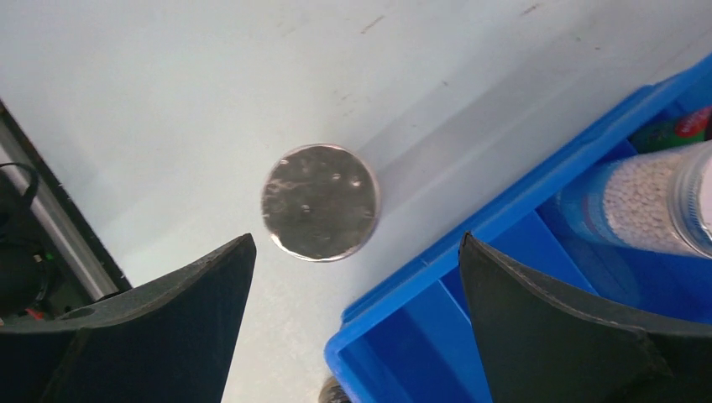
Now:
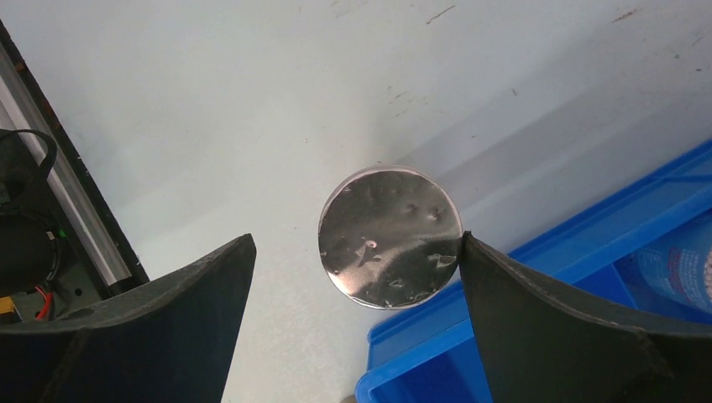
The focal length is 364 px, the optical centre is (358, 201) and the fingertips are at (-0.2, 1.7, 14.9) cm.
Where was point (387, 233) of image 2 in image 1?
[318, 198]
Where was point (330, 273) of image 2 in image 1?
[271, 233]
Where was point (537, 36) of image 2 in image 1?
[459, 34]
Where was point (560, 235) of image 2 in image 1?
[500, 202]
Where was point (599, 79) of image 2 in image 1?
[517, 64]
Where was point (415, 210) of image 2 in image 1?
[341, 179]
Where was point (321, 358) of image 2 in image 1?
[301, 345]
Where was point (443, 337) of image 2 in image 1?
[397, 293]
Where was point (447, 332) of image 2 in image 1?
[399, 288]
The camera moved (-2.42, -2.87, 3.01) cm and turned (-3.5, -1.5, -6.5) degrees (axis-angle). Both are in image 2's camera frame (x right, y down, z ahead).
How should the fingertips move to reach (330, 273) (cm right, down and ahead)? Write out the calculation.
Same point in image 1: (271, 233)
Lens distortion: small
Corrected for the turn = (271, 233) rotated by (3.5, 1.5, 6.5) degrees = (279, 201)
Shift in y = 201 - 273 = -72 px
Pixels from centre = 201 - 201 = 0 px
Depth = (focal length * move down - pixels from centre * move ahead) / shift = (364 * (-2.87) - 0 * 3.01) / (-72) = (-1044.68 - 0) / (-72) = -1044.68 / (-72) = 14.5 cm
Right of the camera = (x - centre x) * depth / focal length = (330 - 358) * 14.5 / 364 = -1.1 cm
Down from the camera = (y - centre y) * depth / focal length = (273 - 201) * 14.5 / 364 = 2.9 cm
Offset = (right, down, depth) - fingertips = (-1.1, 2.9, 14.5) - (-0.2, 1.7, 14.9) = (-0.9, 1.2, -0.4) cm
Is that point where the fingertips would close? yes
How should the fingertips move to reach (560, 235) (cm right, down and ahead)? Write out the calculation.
Same point in image 1: (500, 202)
Lens distortion: small
Corrected for the turn = (500, 202) rotated by (3.5, 1.5, 6.5) degrees = (511, 196)
Shift in x = 511 - 560 = -49 px
Pixels from centre = 511 - 358 = 153 px
Depth = (focal length * move right - pixels from centre * move ahead) / shift = (364 * (-2.42) - 153 * 3.01) / (-49) = (-880.88 - 460.53) / (-49) = -1341.41 / (-49) = 27.4 cm
Right of the camera ≈ 15.4 cm
Down from the camera ≈ 2.6 cm
Offset = (right, down, depth) - fingertips = (15.4, 2.6, 27.4) - (-0.2, 1.7, 14.9) = (15.6, 0.9, 12.5) cm
Is that point where the fingertips would close? no
